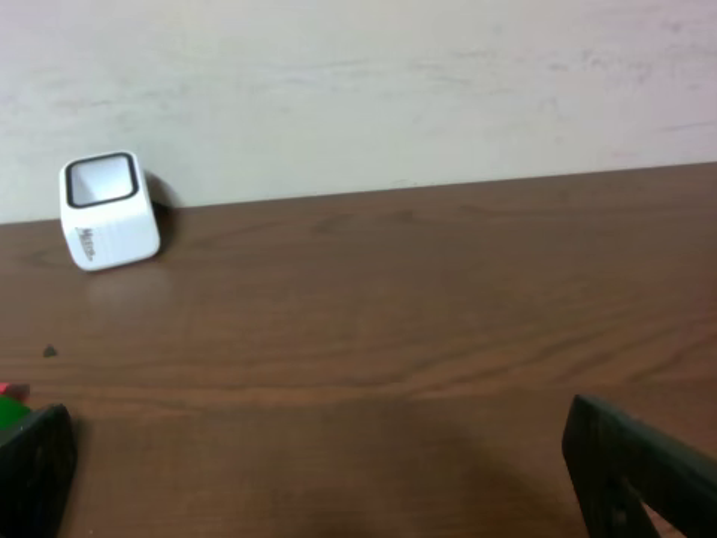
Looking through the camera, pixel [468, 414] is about 301 mm away.
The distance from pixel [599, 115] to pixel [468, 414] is 438 mm.
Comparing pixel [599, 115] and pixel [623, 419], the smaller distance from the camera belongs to pixel [623, 419].
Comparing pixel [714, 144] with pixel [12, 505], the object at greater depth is pixel [714, 144].
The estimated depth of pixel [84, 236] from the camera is 444 mm.
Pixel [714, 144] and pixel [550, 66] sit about 234 mm from each other.
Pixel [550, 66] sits 546 mm from the camera.
